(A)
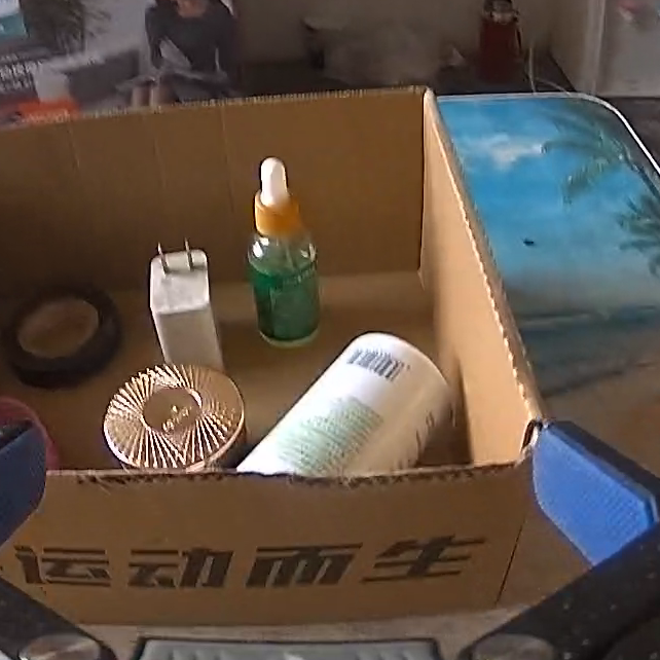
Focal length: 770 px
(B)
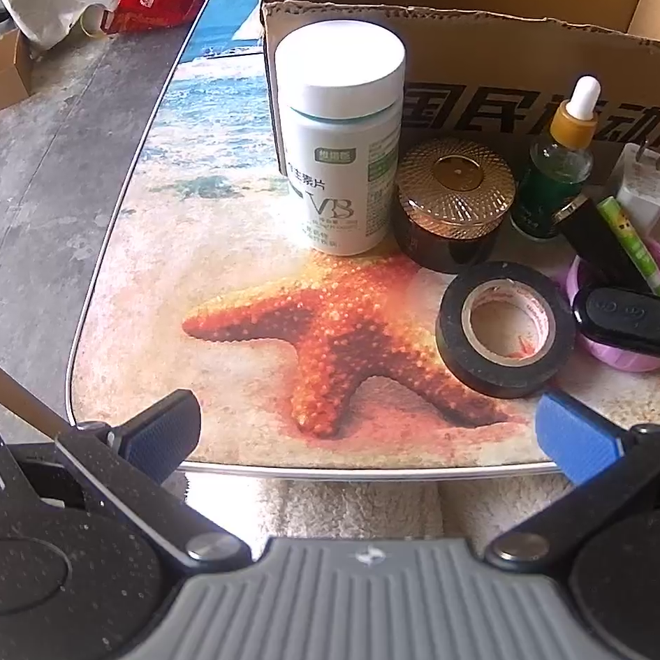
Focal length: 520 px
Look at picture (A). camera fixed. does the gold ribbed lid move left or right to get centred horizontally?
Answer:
right
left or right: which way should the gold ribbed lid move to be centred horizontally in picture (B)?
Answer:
left
